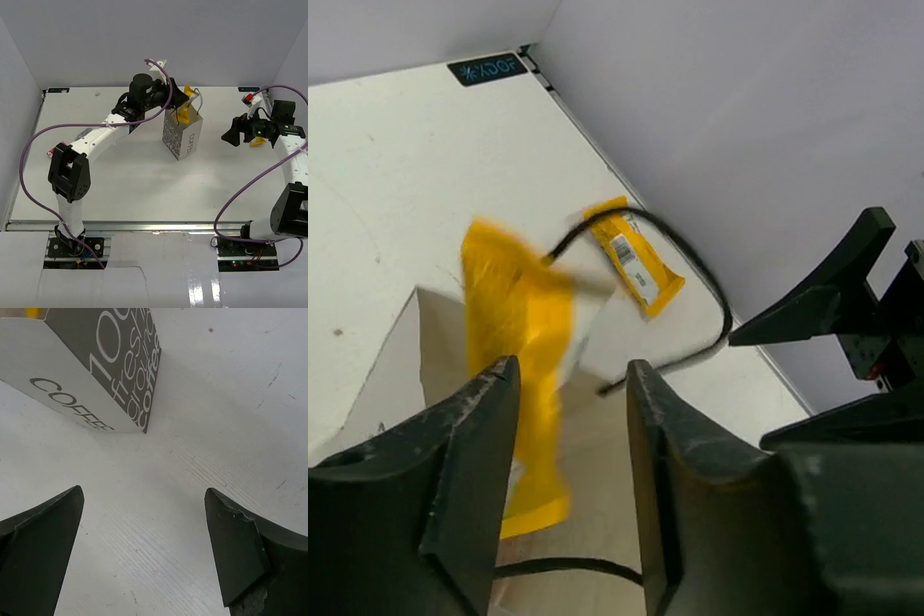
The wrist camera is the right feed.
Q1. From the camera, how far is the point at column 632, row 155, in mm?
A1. 678 millimetres.

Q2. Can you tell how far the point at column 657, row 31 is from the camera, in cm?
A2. 58.5 centimetres.

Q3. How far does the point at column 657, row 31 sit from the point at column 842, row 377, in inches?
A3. 18.9 inches.

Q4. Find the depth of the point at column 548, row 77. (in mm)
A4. 692 millimetres.

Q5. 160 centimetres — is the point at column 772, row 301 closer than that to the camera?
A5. Yes.

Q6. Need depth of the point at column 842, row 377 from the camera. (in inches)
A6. 25.7 inches.

